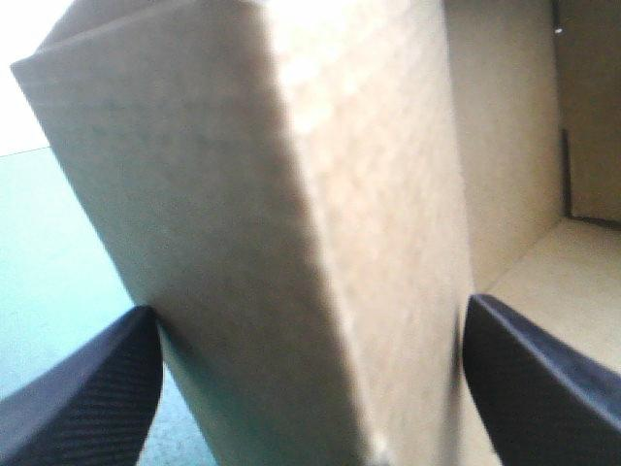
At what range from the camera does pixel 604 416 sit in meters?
0.067

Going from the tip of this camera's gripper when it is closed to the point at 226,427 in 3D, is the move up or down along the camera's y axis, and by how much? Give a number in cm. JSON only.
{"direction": "down", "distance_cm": 2.4}

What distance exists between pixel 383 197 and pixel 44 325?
415mm

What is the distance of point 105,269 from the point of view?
18.01 inches

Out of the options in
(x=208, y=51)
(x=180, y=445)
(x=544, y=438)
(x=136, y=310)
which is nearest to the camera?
(x=208, y=51)

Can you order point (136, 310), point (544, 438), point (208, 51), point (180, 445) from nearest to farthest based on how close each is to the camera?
point (208, 51) < point (544, 438) < point (136, 310) < point (180, 445)

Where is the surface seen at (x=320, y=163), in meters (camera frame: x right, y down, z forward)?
(0.002, -0.006, 0.062)

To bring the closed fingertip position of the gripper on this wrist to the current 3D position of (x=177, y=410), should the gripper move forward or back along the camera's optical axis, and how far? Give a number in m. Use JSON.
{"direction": "forward", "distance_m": 0.271}

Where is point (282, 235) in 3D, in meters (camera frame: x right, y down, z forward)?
(-0.003, 0.004, 0.066)

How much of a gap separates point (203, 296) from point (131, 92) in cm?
4.0

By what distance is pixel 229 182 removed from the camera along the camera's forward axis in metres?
0.068

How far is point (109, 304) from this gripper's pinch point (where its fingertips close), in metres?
0.367

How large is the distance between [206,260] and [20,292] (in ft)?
1.357

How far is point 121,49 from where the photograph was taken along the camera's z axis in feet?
0.235

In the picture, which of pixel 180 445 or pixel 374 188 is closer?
pixel 374 188

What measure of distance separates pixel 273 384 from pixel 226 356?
14 mm

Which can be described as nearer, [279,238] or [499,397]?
[279,238]

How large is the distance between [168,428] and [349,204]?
0.375m

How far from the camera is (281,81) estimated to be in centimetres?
5.6

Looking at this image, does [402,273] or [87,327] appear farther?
[87,327]

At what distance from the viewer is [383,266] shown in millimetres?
80

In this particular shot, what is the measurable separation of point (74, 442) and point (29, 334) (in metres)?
0.380

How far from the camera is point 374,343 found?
7.7 cm

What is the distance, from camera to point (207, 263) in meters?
0.085

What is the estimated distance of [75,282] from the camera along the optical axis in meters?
0.440

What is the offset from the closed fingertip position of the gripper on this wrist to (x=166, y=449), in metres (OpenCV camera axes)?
(-0.109, 0.153, 0.251)

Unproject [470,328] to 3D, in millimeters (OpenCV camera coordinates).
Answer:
(39, 28, 114)
